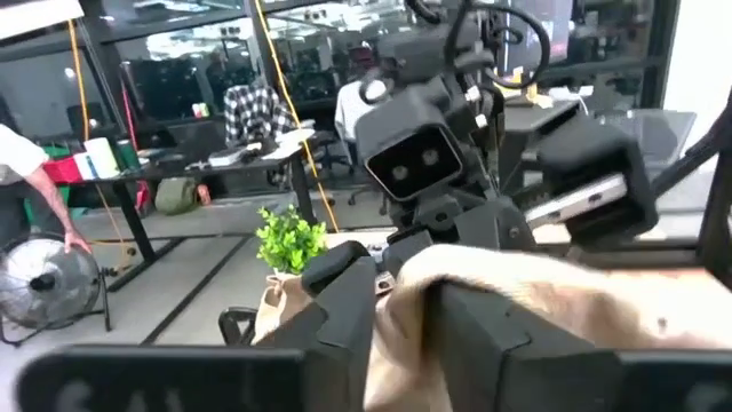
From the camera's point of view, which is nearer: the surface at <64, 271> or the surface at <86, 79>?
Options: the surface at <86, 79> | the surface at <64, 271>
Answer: the surface at <64, 271>
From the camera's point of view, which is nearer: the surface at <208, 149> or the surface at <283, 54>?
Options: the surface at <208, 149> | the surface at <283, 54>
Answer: the surface at <208, 149>
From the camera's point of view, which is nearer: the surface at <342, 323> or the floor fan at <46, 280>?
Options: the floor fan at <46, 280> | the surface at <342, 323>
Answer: the surface at <342, 323>
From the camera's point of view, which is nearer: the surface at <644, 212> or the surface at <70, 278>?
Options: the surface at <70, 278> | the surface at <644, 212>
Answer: the surface at <644, 212>
